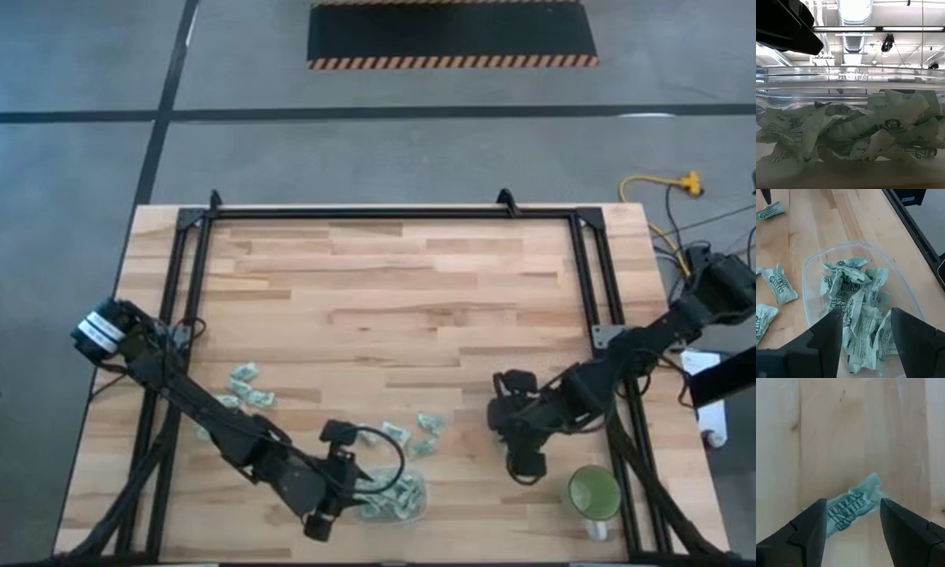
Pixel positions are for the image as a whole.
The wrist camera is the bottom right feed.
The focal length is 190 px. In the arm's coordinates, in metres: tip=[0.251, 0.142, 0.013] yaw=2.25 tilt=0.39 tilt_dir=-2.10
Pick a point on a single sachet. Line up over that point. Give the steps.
Single sachet: pixel (852, 507)
Going straight down, the gripper lands at: (858, 505)
Error right in the picture ~ -0.003 m
Error up in the picture ~ -0.001 m
Picture right, in the arm's axes = (cos(yaw), sin(yaw)) = (cos(2.25), sin(2.25)) = (-0.628, 0.778)
Picture up, in the arm's axes = (-sin(yaw), cos(yaw)) = (-0.778, -0.628)
Move = error right * picture right + error up * picture up = -0.003 * (-0.628, 0.778) + (-0.001) * (-0.778, -0.628) = (0.003, -0.002) m
New position = tip + move = (0.251, 0.142) + (0.003, -0.002) = (0.254, 0.140) m
Distance to move = sqrt(0.003**2 + (-0.002)**2) = 0.004 m
Lined up already (within 0.02 m)? 0.004 < 0.02, so yes
